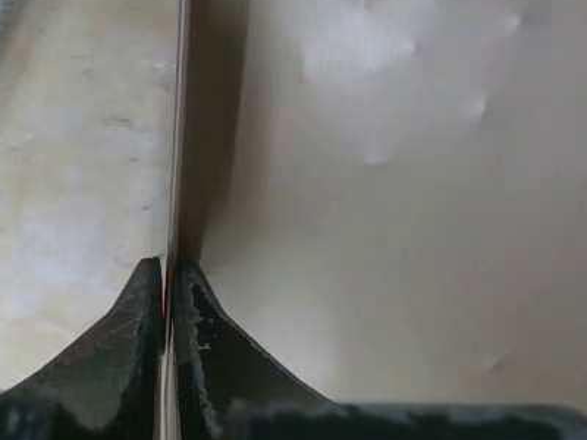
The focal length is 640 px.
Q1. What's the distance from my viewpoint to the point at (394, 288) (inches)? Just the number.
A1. 7.1

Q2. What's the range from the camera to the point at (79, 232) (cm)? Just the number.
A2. 17.5

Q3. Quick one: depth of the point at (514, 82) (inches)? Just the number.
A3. 6.1

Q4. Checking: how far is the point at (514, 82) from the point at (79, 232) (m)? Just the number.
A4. 0.119

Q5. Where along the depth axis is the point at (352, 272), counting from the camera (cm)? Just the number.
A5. 17.8

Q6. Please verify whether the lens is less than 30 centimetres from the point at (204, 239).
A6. Yes.

